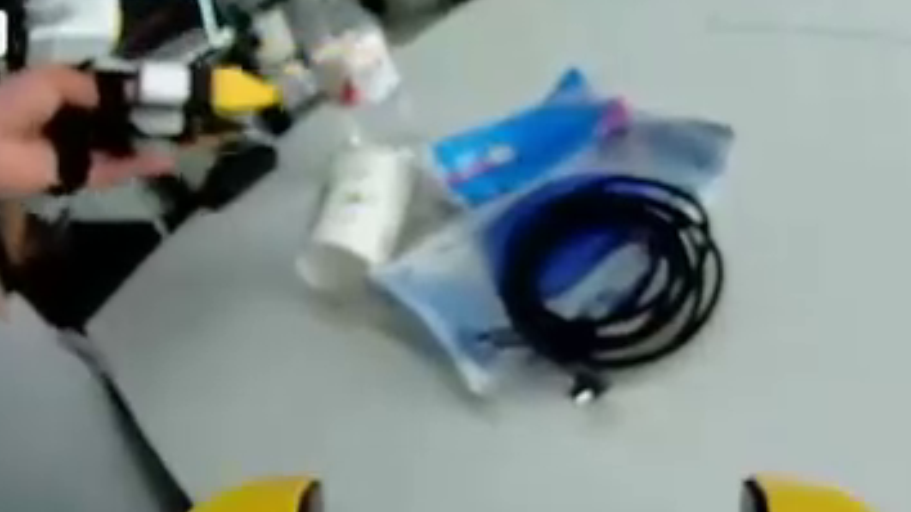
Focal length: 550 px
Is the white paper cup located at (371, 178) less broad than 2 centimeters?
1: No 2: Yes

1

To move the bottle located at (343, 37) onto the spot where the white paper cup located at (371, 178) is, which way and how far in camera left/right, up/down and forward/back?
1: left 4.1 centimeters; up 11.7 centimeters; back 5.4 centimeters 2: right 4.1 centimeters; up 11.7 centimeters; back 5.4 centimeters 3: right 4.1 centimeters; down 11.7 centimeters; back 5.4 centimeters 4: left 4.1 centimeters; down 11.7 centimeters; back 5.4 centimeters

3

